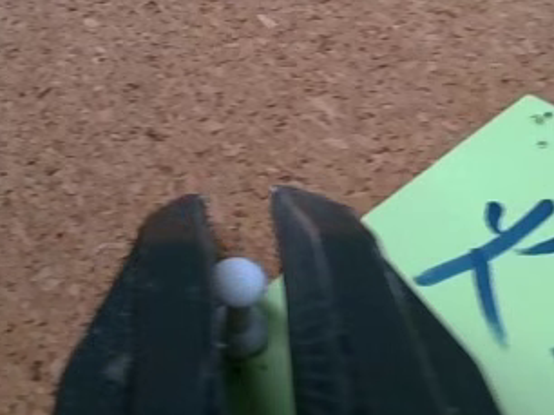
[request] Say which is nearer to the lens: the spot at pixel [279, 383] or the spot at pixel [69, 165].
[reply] The spot at pixel [279, 383].
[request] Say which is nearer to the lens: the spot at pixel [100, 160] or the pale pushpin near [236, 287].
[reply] The pale pushpin near [236, 287].
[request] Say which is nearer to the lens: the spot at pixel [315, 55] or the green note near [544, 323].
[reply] The green note near [544, 323].
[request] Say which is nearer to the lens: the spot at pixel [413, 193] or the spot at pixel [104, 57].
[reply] The spot at pixel [413, 193].
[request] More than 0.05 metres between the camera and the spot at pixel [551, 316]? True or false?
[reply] True.
